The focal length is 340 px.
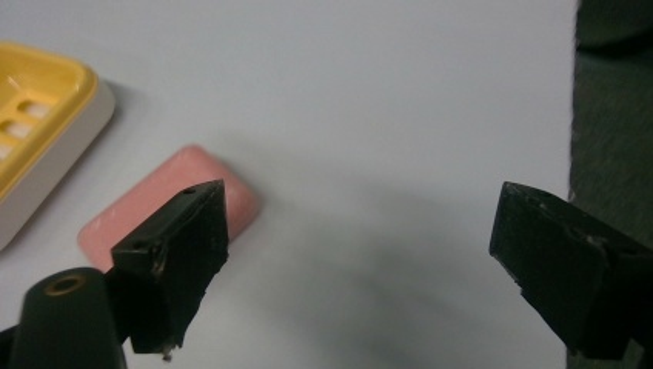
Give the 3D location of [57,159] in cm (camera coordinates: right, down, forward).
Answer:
(-15.5, -1.4, 19.2)

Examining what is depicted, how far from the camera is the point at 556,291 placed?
0.072 metres

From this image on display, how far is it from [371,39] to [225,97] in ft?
0.390

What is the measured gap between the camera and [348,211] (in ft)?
0.632

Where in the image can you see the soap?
(153,200)

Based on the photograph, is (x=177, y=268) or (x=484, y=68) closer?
(x=177, y=268)

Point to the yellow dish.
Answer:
(34, 116)

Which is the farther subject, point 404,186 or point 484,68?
point 484,68

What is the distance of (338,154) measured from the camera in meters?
0.210

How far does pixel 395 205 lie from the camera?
0.193 m

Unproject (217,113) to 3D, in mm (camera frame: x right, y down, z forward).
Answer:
(-74, -49, 228)

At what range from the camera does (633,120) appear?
3.433 feet

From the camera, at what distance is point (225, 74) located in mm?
244

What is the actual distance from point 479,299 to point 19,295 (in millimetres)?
241

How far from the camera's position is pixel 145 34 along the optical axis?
0.878 ft

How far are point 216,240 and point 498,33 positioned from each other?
265 millimetres

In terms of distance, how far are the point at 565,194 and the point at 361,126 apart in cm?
12.7

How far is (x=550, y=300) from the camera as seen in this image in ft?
0.243

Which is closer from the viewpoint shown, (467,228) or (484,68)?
(467,228)
